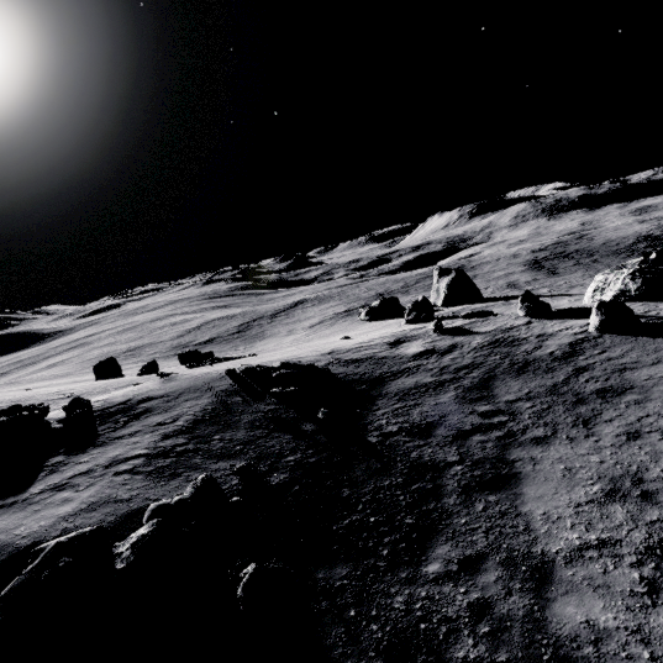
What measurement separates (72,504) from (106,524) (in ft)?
4.76

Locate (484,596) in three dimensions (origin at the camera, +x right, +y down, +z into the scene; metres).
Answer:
(2.54, 4.40, 6.44)

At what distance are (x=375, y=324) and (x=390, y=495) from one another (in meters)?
34.5

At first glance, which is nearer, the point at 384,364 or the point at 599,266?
the point at 384,364

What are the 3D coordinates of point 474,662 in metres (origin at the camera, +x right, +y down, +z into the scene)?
(2.06, 4.75, 5.56)

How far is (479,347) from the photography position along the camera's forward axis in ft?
57.0

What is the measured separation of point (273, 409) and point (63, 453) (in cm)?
664

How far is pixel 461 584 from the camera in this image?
22.0 ft

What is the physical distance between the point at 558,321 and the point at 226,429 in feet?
53.6

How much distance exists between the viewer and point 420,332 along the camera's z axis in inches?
904

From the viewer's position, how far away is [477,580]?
672 centimetres

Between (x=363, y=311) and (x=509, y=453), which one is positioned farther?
(x=363, y=311)

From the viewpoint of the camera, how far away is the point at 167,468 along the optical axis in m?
10.6

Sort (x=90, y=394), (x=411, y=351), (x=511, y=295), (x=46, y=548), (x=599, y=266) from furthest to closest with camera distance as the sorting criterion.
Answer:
(x=599, y=266) → (x=511, y=295) → (x=90, y=394) → (x=411, y=351) → (x=46, y=548)

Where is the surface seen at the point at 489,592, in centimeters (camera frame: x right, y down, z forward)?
(265, 437, 650)

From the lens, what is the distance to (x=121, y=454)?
11.6 metres

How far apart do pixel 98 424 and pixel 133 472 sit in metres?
5.14

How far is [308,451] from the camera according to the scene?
10969 millimetres

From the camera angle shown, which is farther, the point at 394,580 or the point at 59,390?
the point at 59,390

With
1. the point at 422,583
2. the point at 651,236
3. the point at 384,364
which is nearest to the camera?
the point at 422,583

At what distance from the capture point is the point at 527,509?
318 inches

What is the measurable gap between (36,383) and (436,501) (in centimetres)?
5549

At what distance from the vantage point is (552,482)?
28.4ft
